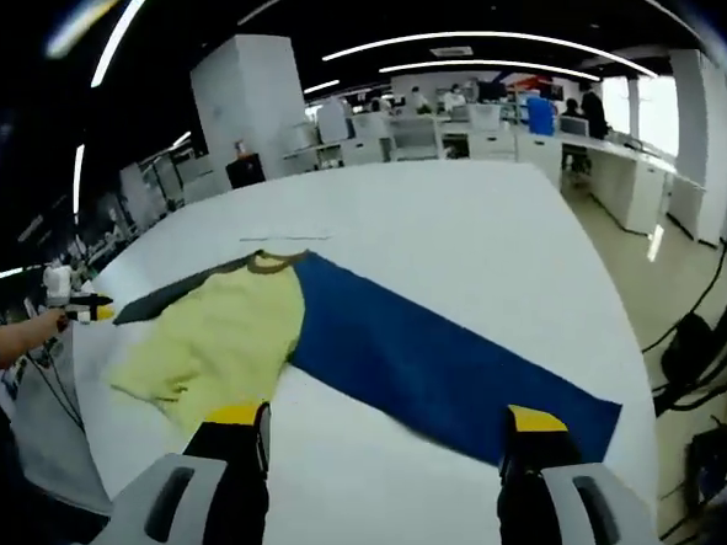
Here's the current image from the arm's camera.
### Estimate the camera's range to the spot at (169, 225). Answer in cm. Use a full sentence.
The spot at (169, 225) is at a depth of 119.8 cm.

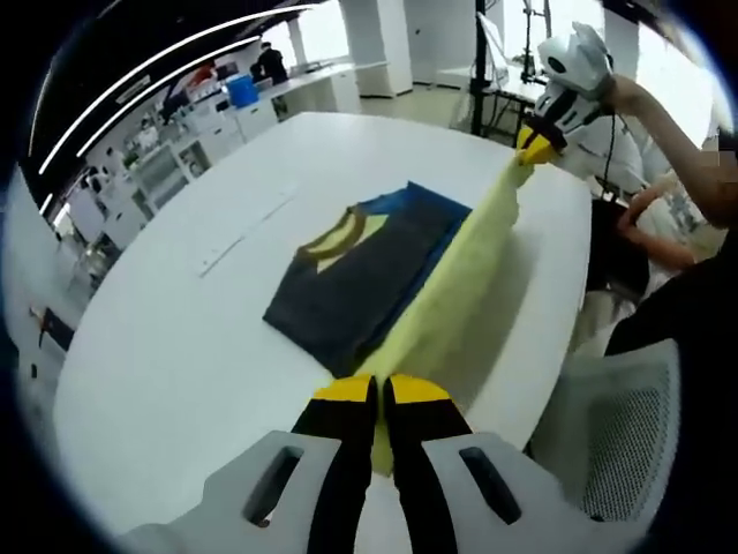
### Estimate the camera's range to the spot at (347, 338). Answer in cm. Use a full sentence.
The spot at (347, 338) is at a depth of 28.6 cm.

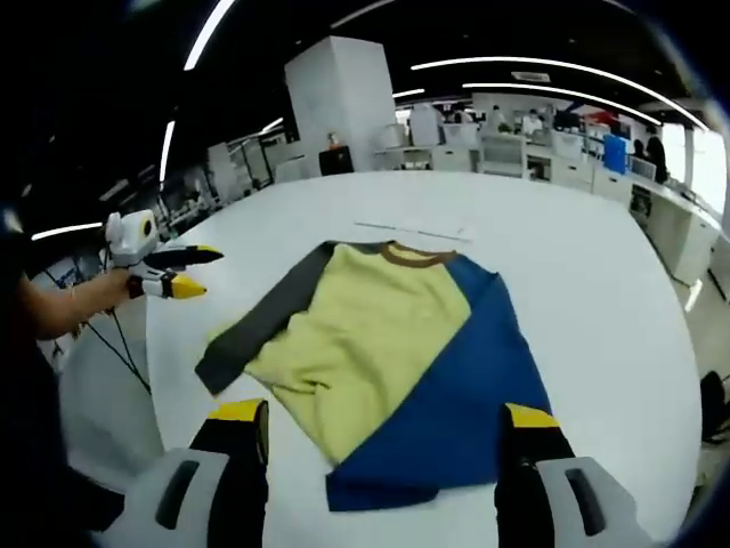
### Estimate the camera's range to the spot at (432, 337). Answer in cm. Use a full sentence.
The spot at (432, 337) is at a depth of 24.8 cm.

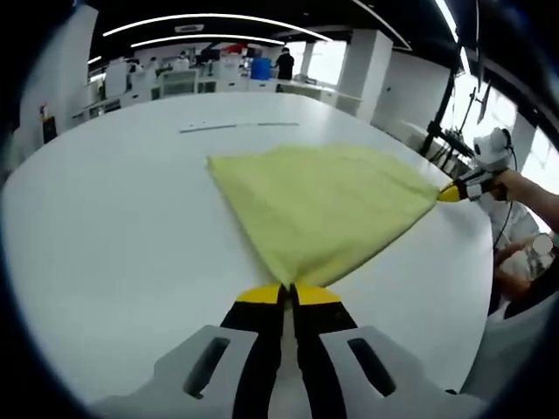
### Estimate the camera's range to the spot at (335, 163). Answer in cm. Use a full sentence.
The spot at (335, 163) is at a depth of 29.3 cm.

